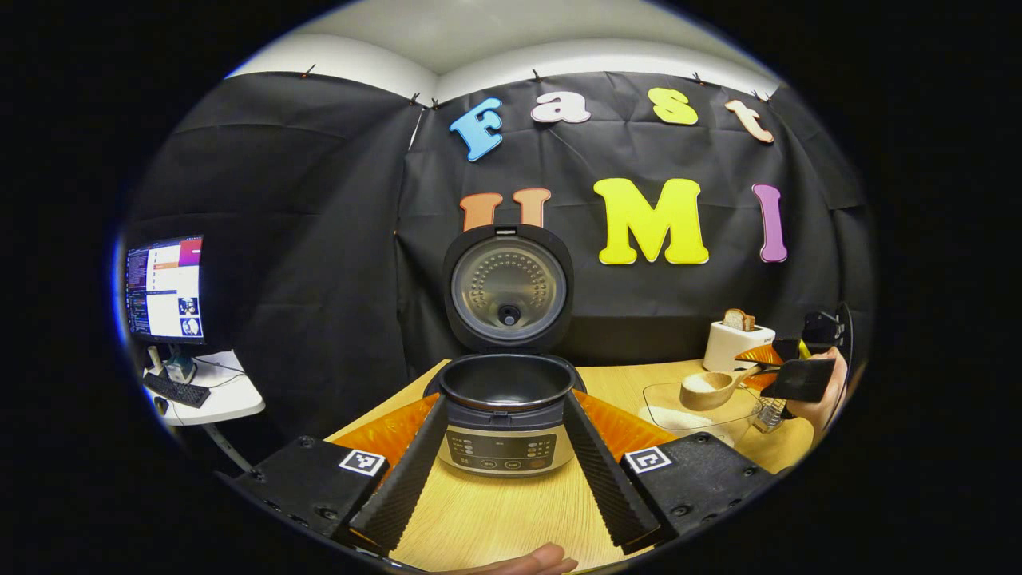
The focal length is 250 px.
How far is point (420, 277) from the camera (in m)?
0.880
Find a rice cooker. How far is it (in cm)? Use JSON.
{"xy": [505, 384], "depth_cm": 40.4}
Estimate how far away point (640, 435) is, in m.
0.082
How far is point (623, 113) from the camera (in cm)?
61.4
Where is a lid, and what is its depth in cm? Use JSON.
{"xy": [509, 260], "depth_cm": 41.2}
